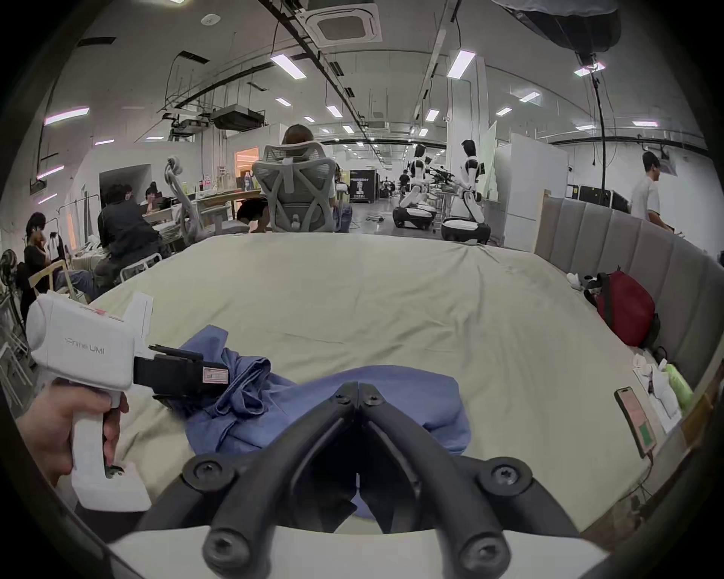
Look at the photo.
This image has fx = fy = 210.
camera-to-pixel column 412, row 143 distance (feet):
20
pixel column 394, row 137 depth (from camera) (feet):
21
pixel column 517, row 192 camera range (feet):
7
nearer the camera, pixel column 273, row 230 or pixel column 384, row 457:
pixel column 384, row 457
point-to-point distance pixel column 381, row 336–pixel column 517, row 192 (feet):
11
